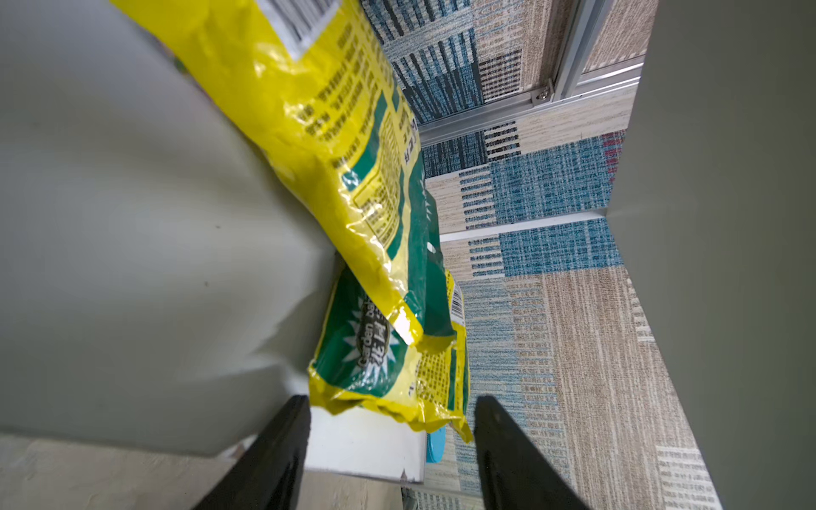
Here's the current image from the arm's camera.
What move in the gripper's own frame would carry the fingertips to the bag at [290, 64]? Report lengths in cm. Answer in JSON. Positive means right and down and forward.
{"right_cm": -2.5, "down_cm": -9.4, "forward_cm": 1.7}
